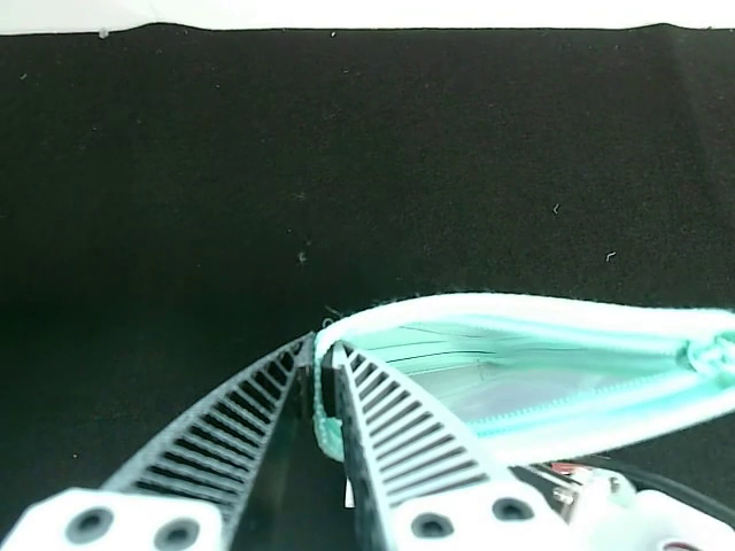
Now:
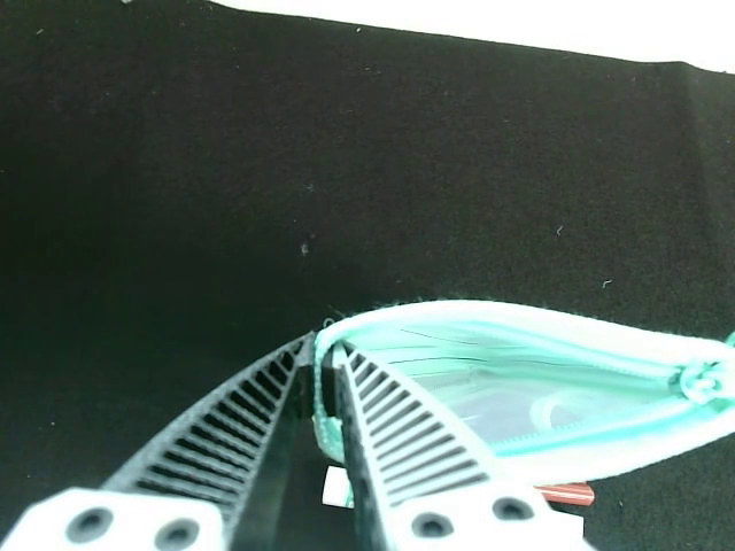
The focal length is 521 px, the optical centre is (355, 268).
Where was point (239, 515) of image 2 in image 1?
on the gripper
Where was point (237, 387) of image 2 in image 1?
on the gripper
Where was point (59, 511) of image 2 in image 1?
on the gripper
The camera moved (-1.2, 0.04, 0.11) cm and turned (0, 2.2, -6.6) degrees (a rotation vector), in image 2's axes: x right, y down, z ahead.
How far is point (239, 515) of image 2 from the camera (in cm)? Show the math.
Same point in image 1: it moves with the camera, so can't triangulate
Estimated depth ≈ 8.2 cm
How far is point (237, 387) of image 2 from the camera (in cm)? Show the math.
Same point in image 1: it moves with the camera, so can't triangulate
Estimated depth ≈ 11.8 cm
